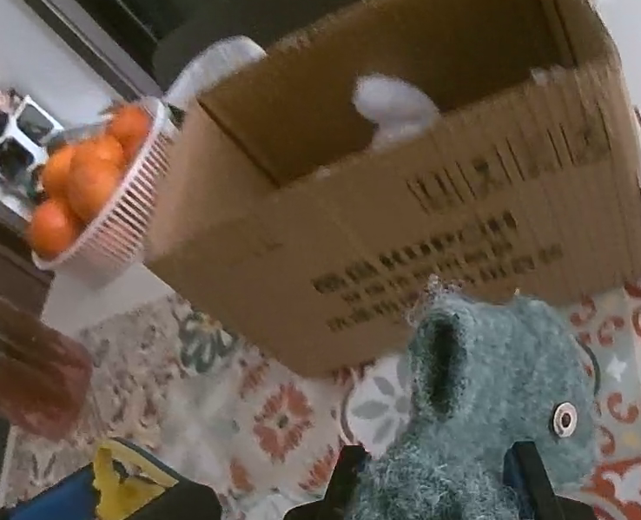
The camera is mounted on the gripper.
Which one is farther, camera-wise: point (300,480) or point (409,277)?
point (300,480)
Camera distance of point (620,9) (cm)?
39.1 cm
Give the depth of point (147,497) relative to the camera. I need it in cm.
17.4 cm
Let me know the depth of point (210,167). I need it in cm.
34.0 cm
How far is point (571,79) to point (409,277) (cm)?
12.7 cm
How far is point (571,79) from where the picture was taken (cm)?
16.4 cm
What distance is point (506,116) from the camera at (cm)?
18.1 cm
